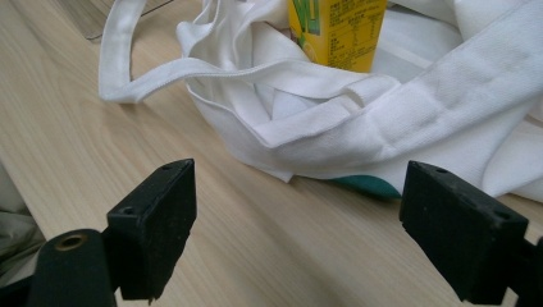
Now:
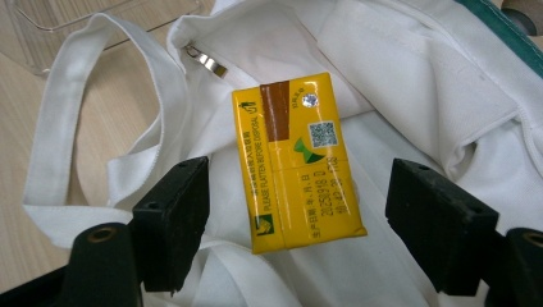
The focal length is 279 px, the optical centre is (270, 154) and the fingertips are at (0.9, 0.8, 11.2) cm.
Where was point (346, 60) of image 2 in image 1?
out of view
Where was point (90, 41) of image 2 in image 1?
[134, 0]
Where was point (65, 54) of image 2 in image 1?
[116, 10]
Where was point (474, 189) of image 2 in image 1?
out of view
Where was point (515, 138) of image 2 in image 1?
out of view
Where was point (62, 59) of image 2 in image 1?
[114, 14]
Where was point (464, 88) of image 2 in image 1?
out of view
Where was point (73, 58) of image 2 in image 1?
[122, 13]
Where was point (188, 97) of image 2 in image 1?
out of view
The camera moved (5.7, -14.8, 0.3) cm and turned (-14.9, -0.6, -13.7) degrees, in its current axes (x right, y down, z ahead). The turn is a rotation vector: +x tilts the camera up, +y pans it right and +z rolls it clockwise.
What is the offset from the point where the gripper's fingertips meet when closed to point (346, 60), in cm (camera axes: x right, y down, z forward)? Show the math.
Same point in image 1: out of view, so can't triangulate
Depth ≈ 20.5 cm
Right of the camera = (x - centre x) * depth / focal length = (346 - 270) * 20.5 / 279 = 5.6 cm
Down from the camera = (y - centre y) * depth / focal length = (60 - 154) * 20.5 / 279 = -6.9 cm
Offset = (right, down, depth) - fingertips = (5.6, -6.9, 20.5) - (0.9, 0.8, 11.2) = (4.7, -7.7, 9.3) cm
If I closed now, would that point be between the fingertips? no
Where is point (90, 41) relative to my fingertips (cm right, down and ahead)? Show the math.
Same point in image 1: (134, 0)
Lens distortion: small
Without the rotation = (134, 0) rotated by (14.9, 0.6, 13.7) degrees = (166, -149)
Parallax in y = -149 - 41 = -190 px
Pixels from centre = -149 - 154 = -303 px
Depth = (focal length * move down - pixels from centre * move ahead) / parallax = (279 * (-14.8) - (-303) * 0.3) / (-190) = (-4129.2 - (-90.9)) / (-190) = -4038.3 / (-190) = 21.3 cm
Right of the camera ≈ -13.9 cm
Down from the camera ≈ -8.7 cm
Offset = (right, down, depth) - fingertips = (-13.9, -8.7, 21.3) - (0.9, 0.8, 11.2) = (-14.8, -9.5, 10.1) cm
If I closed now, would that point be between the fingertips? no
